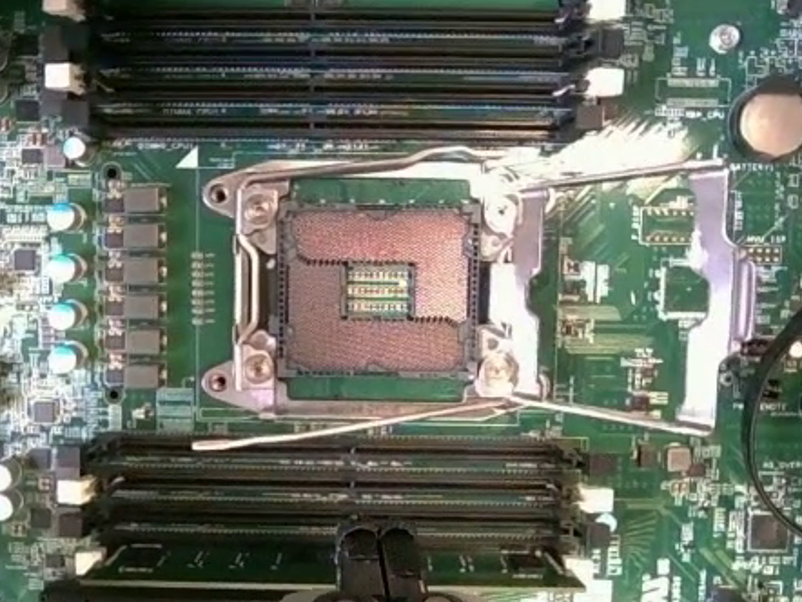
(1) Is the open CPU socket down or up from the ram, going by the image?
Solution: Up.
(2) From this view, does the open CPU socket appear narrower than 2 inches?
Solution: No.
